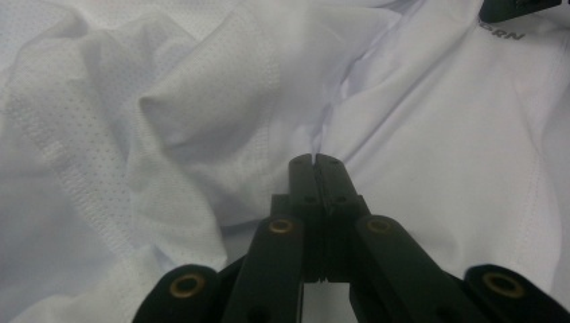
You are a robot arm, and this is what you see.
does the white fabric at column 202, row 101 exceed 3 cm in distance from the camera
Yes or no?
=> yes
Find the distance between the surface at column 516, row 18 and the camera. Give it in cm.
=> about 20 cm
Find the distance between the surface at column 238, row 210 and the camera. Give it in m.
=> about 0.09 m
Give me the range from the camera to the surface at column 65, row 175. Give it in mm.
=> about 100 mm
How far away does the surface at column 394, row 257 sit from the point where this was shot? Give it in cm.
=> about 6 cm
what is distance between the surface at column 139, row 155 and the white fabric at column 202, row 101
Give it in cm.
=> about 2 cm
